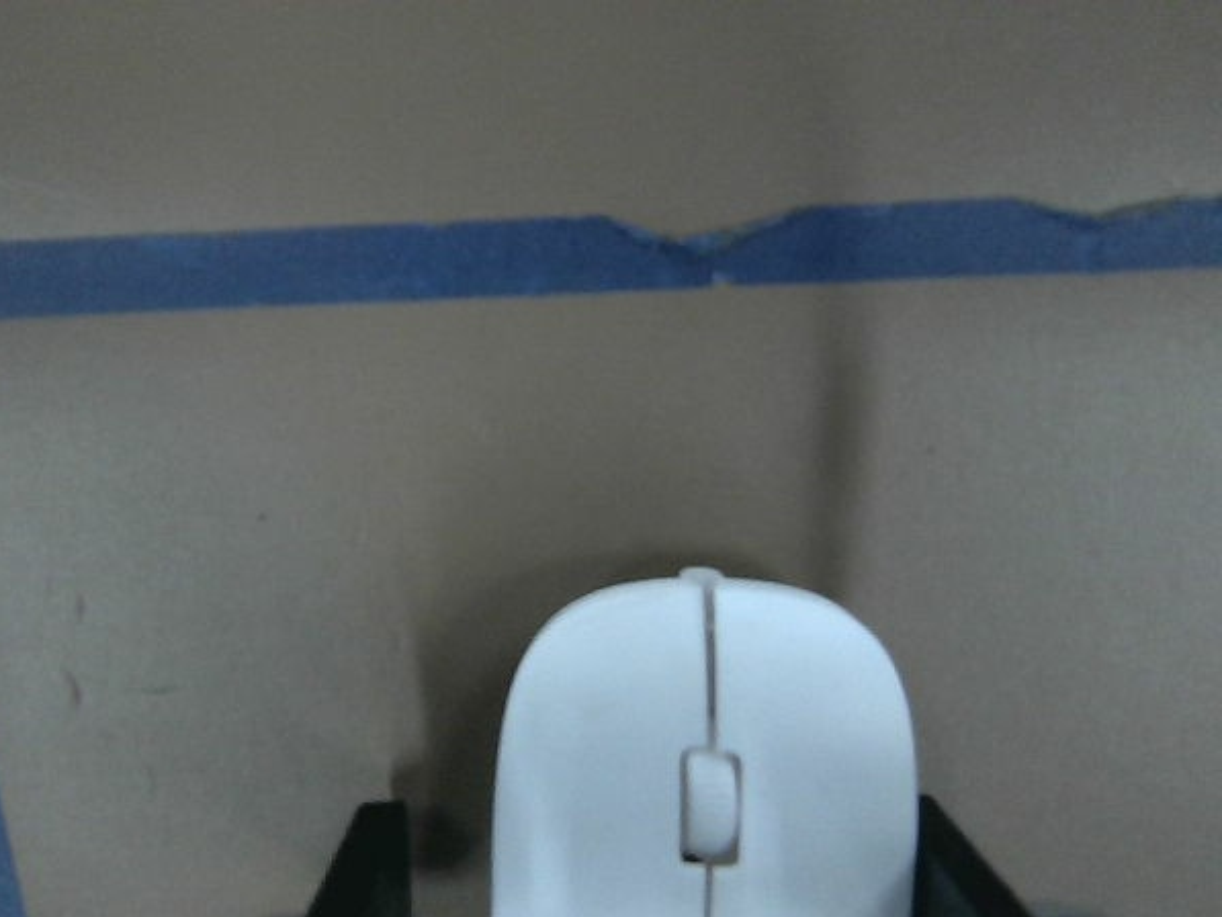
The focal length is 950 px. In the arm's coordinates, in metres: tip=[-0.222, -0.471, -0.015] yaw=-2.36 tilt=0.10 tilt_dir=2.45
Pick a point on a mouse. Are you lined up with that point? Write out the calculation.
Mouse: pixel (705, 772)
Where the gripper would land: (641, 833)
Error right in the image: about 0.006 m
Error up in the image: about 0.028 m
Image right, in the arm's axes = (cos(yaw), sin(yaw)) = (cos(-2.36), sin(-2.36)) = (-0.710, -0.704)
Image up, in the arm's axes = (-sin(yaw), cos(yaw)) = (0.704, -0.710)
Move = error right * image right + error up * image up = 0.006 * (-0.710, -0.704) + 0.028 * (0.704, -0.710) = (0.015, -0.024) m
Target = tip + move = (-0.222, -0.471) + (0.015, -0.024) = (-0.207, -0.495) m
Length of the move = sqrt(0.015^2 + (-0.024)^2) = 0.028 m
Lined up (within 0.02 m)? 0.028 >= 0.02, so no
